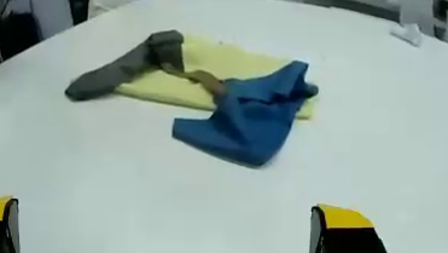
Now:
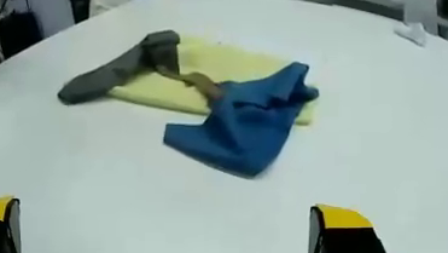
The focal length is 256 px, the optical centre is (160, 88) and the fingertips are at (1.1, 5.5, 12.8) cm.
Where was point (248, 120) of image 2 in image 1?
[252, 114]
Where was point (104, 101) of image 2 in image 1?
[111, 97]
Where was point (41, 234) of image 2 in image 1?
[42, 231]
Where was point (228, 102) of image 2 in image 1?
[233, 98]
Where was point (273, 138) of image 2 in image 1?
[276, 131]
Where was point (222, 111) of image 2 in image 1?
[227, 107]
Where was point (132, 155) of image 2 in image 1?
[136, 151]
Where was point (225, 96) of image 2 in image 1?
[229, 92]
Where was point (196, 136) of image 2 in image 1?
[204, 129]
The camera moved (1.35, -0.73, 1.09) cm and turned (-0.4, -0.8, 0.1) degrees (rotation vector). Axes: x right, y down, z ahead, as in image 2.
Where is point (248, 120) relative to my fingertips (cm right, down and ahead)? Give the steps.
In image 1: (252, 114)
Lens distortion: small
Without the rotation = (252, 114) rotated by (0.4, 0.8, -0.1) degrees = (256, 112)
Disparity in x = 256 − 248 = 8 px, too small to triangulate
Estimated depth ≈ 29.7 cm
Right of the camera ≈ 10.6 cm
Down from the camera ≈ 3.9 cm
Offset = (right, down, depth) − fingertips = (10.6, 3.9, 29.7) − (1.1, 5.5, 12.8) = (9.5, -1.6, 16.9) cm
Between the fingers? no
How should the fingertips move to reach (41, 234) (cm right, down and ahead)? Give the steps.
In image 1: (42, 231)
Lens distortion: too large to triangulate
Estimated depth ≈ 19.1 cm
Right of the camera ≈ -11.1 cm
Down from the camera ≈ 13.6 cm
Offset = (right, down, depth) − fingertips = (-11.1, 13.6, 19.1) − (1.1, 5.5, 12.8) = (-12.2, 8.1, 6.3) cm
Between the fingers? no
